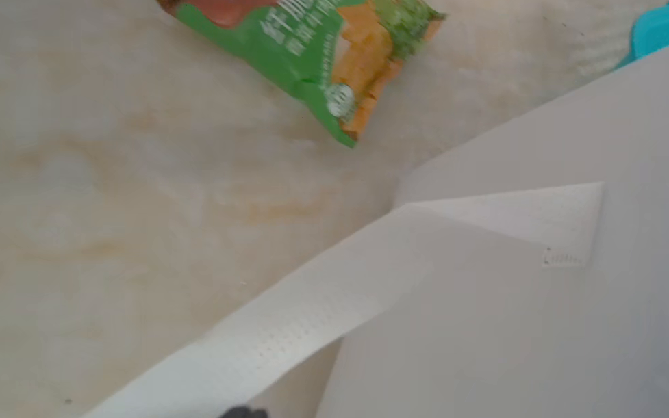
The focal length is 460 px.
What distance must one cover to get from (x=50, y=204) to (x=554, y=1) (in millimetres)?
415

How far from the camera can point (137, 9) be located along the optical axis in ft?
1.072

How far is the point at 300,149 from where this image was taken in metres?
0.337

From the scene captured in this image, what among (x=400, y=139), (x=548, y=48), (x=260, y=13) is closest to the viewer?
(x=260, y=13)

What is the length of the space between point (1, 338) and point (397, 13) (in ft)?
0.918

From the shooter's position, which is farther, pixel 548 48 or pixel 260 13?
pixel 548 48

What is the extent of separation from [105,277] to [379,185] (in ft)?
0.547

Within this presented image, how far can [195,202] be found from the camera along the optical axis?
0.323 meters

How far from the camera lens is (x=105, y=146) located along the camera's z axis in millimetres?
317

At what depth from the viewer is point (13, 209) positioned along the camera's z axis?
30.7 cm

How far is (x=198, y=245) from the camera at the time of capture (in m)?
0.321

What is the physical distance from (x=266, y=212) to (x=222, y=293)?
2.04 inches

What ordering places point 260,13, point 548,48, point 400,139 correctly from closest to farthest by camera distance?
point 260,13 < point 400,139 < point 548,48

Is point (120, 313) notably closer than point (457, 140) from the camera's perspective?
Yes

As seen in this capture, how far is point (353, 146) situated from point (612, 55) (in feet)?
0.994

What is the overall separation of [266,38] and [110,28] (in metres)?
0.091

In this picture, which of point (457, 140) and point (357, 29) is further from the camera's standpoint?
point (457, 140)

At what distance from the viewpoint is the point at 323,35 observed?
308 mm

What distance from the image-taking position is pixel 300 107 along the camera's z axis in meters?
0.340

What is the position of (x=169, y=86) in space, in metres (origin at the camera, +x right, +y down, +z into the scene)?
(-0.098, -0.074, 0.326)

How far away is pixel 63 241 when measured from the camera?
1.015 ft

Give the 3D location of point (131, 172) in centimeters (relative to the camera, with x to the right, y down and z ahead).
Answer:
(-11.3, -2.2, 31.8)

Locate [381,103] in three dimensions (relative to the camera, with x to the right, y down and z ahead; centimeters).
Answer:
(3.7, -7.5, 35.3)
